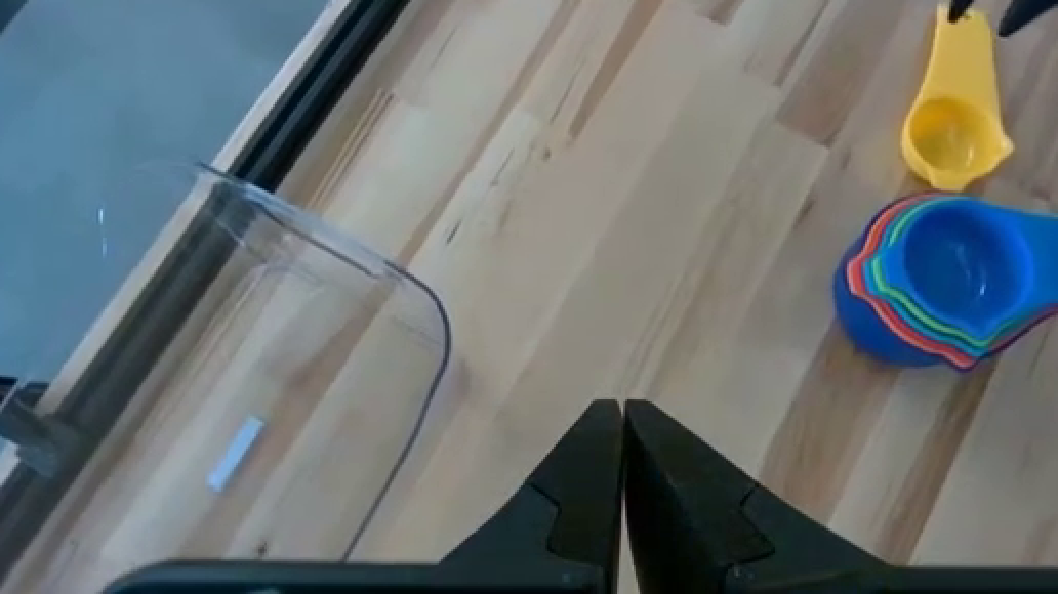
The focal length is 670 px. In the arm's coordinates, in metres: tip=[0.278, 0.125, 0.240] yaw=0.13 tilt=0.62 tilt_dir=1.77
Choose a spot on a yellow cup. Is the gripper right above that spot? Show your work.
Yellow cup: pixel (956, 144)
Spot straight below the gripper: (613, 481)
Gap right in the image ≈ 0.201 m
Gap up in the image ≈ 0.187 m
Image right, in the arm's axes = (cos(yaw), sin(yaw)) = (cos(0.13), sin(0.13)) = (0.992, 0.130)
Image up, in the arm's axes = (-sin(yaw), cos(yaw)) = (-0.130, 0.992)
Move = gap right × image right + gap up × image up = 0.201 × (0.992, 0.130) + 0.187 × (-0.130, 0.992) = (0.175, 0.212) m
New position = tip + move = (0.278, 0.125) + (0.175, 0.212) = (0.453, 0.337) m
Distance to move = √(0.175² + 0.212²) = 0.275 m
Lined up (within 0.02 m)? 0.275 ≥ 0.02, so no
